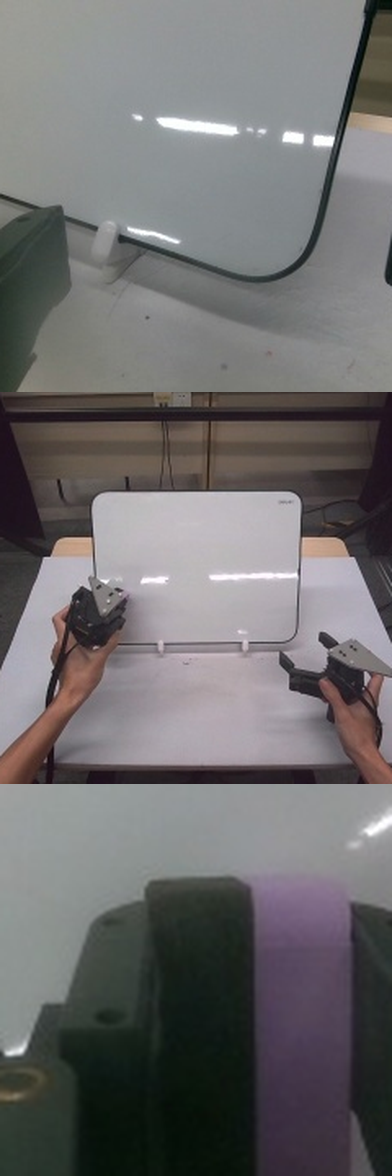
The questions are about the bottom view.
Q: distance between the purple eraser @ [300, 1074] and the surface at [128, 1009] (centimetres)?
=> approx. 2.6 centimetres
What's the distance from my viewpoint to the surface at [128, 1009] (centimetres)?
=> approx. 7.7 centimetres
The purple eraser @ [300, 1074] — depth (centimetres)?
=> approx. 9.2 centimetres
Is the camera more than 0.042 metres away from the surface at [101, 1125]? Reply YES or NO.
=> YES
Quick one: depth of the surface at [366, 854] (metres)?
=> approx. 0.148 metres
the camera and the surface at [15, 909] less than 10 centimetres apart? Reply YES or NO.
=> NO
